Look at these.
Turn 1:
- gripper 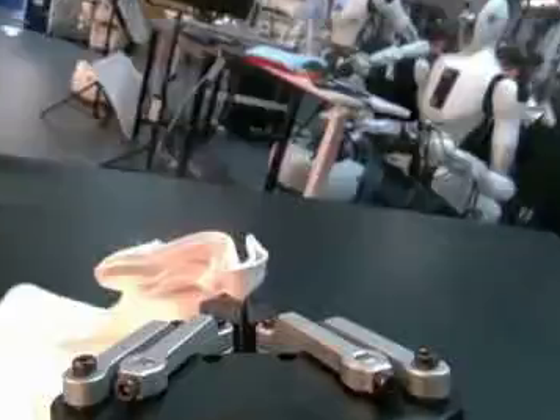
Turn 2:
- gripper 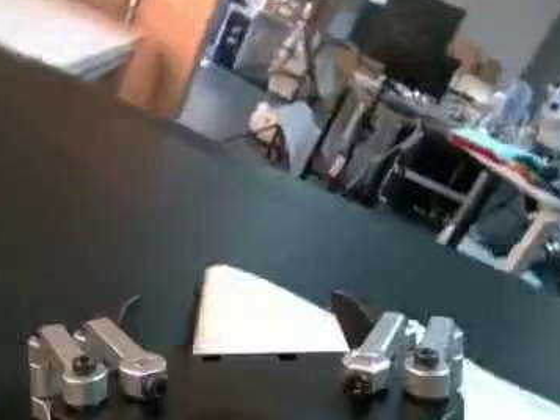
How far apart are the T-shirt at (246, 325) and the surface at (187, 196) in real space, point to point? approx. 170 mm
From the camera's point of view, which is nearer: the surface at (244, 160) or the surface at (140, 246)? the surface at (140, 246)
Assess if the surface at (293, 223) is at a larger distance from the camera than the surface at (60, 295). yes
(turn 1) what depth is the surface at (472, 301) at approx. 569 mm
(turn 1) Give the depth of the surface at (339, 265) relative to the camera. approx. 544 mm
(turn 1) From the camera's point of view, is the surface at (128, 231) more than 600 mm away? no
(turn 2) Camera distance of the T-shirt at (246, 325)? approx. 287 mm
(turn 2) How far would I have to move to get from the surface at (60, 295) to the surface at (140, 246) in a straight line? approx. 80 mm
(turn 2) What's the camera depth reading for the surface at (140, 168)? approx. 432 mm
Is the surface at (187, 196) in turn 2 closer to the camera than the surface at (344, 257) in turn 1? yes
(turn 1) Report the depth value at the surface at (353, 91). approx. 1968 mm
